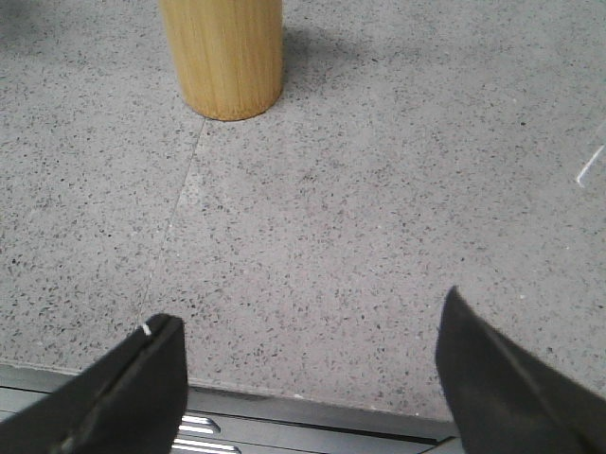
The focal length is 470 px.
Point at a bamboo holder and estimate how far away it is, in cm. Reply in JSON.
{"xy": [223, 42], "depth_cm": 29.1}
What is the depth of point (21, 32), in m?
0.402
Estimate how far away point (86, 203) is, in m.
0.309
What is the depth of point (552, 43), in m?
0.404
